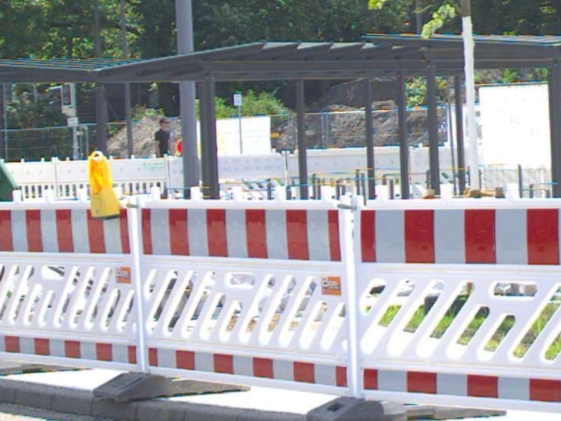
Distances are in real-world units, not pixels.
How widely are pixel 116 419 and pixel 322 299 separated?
29.7 feet

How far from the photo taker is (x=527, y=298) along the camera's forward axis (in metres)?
22.6

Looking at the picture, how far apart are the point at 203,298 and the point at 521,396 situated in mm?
9295

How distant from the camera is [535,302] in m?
22.7

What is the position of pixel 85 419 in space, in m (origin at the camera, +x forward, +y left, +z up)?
(14.28, 1.04, -1.11)

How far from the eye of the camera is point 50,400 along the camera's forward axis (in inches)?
604

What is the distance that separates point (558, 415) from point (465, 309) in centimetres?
969

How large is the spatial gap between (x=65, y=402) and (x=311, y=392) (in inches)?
68.1

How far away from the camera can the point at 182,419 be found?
45.8 ft

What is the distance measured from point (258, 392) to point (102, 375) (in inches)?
67.4

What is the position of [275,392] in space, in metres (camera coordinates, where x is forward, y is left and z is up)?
(14.23, 0.02, -0.97)

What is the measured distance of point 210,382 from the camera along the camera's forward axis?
46.9 ft

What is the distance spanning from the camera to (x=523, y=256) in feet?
39.1

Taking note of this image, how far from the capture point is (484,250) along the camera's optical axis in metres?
12.1

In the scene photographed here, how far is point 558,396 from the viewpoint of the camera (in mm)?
11754

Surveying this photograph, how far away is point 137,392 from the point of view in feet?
47.3

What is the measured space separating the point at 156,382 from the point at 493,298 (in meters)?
8.70

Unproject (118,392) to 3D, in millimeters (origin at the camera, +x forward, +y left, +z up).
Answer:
(14643, 887, -994)

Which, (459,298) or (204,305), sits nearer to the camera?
(204,305)
